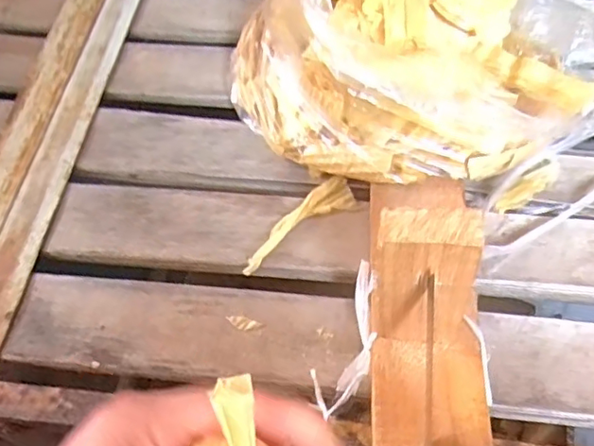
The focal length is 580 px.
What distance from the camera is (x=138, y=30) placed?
0.51 metres

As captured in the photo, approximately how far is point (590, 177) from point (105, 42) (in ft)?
1.33

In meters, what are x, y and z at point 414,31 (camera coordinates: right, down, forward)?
(0.070, -0.114, 0.347)

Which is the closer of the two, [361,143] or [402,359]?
[402,359]

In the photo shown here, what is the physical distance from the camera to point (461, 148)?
360 mm

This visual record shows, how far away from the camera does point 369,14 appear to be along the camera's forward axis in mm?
358

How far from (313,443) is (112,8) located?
0.46m

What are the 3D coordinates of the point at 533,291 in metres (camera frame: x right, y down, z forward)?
(0.145, 0.042, 0.356)

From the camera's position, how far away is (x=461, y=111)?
13.27 inches

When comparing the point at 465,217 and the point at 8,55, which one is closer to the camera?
the point at 465,217

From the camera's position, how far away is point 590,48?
378mm

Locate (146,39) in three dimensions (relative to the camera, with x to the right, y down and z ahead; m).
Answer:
(-0.132, -0.161, 0.510)

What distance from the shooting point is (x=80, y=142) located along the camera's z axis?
1.448 feet

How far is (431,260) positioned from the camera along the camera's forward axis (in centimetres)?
24.5

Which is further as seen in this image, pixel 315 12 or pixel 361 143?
pixel 361 143

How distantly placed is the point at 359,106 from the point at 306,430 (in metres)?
0.22

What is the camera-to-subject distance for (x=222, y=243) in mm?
388

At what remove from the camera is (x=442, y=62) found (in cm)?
35.3

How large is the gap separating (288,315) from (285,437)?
0.16m

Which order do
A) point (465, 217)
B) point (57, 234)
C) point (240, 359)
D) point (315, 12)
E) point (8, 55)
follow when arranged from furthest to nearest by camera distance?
point (8, 55)
point (57, 234)
point (240, 359)
point (315, 12)
point (465, 217)

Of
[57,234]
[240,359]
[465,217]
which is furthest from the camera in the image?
[57,234]

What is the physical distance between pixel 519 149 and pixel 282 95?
0.16m

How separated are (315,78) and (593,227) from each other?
0.20 metres
